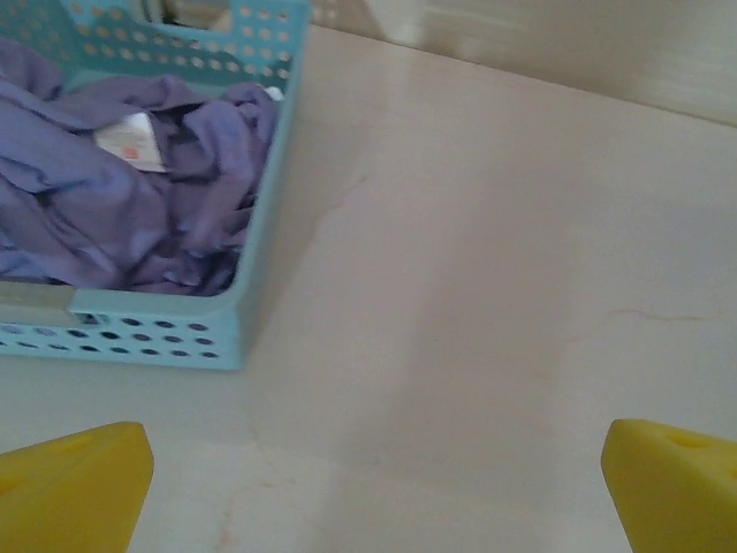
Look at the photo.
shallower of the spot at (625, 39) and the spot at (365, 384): the spot at (365, 384)
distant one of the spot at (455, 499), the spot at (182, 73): the spot at (182, 73)
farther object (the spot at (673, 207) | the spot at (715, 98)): the spot at (715, 98)
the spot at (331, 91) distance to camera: 0.422 m
